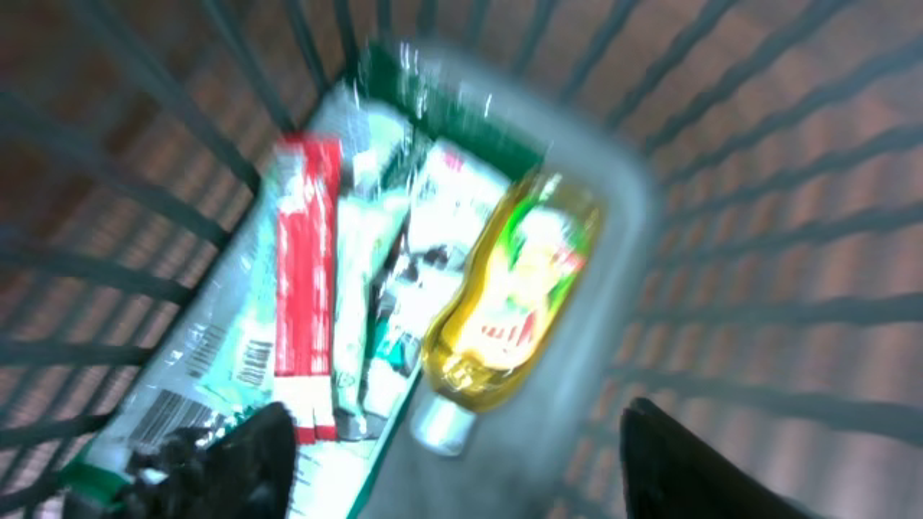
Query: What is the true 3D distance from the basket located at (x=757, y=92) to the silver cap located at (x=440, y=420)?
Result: 22.9 cm.
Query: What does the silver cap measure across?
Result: 3.2 cm.
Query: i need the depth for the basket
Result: 22.2 cm.
